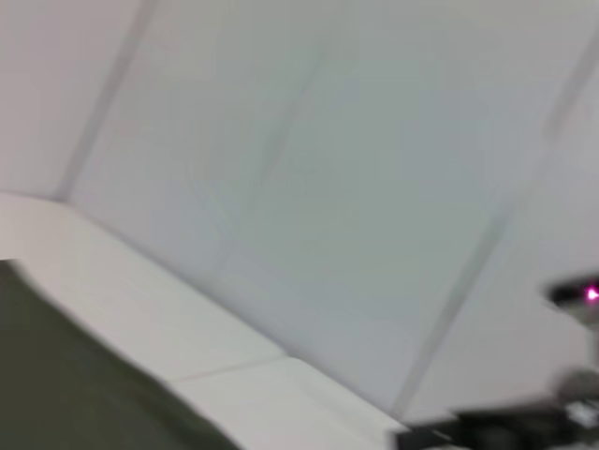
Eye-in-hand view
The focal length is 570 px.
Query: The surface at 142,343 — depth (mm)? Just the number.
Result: 684
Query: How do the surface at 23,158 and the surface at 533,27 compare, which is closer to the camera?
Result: surface at 533,27
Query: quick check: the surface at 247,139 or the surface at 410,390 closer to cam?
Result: surface at 410,390
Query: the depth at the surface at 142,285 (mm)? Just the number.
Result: 889
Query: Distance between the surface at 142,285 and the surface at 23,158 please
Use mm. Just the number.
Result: 373
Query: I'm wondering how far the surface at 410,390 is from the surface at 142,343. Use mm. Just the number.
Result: 378
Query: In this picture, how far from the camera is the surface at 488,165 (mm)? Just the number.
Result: 799
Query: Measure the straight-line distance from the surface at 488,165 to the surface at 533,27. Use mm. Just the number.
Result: 203
